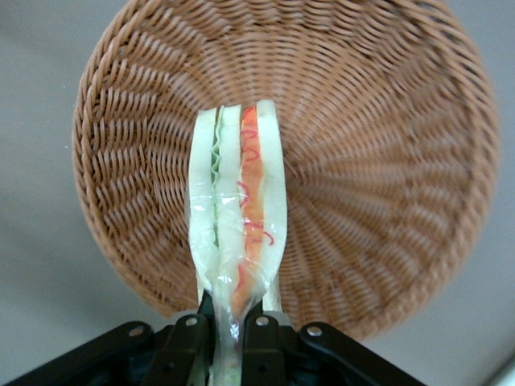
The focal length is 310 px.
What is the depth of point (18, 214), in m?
0.310
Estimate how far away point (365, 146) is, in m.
0.242
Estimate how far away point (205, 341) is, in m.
0.107
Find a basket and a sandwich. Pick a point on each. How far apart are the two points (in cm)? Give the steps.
Basket: pixel (378, 161), depth ≈ 24.4 cm
Sandwich: pixel (237, 232), depth ≈ 14.1 cm
Offset in the image plane ≈ 11.2 cm
Depth offset = 24.4 − 14.1 = 10.3 cm
Distance = √(offset in the image plane² + depth offset²) = √(11.2² + 10.3²) = 15.2 cm
